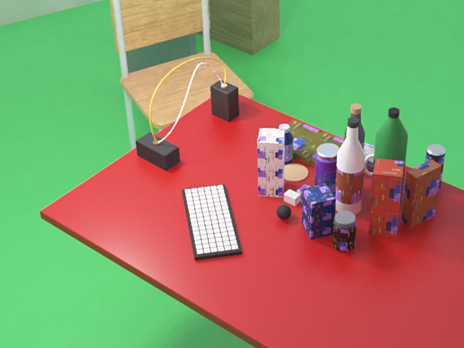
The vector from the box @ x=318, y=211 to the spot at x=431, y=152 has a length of 0.39 m.
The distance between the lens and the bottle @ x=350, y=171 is 2.55 m.
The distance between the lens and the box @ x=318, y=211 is 2.51 m.
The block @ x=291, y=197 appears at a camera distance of 2.68 m.
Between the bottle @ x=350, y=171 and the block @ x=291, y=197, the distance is 0.21 m.
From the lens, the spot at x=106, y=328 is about 3.38 m away.
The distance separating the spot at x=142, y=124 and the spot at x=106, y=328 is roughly 1.30 m.
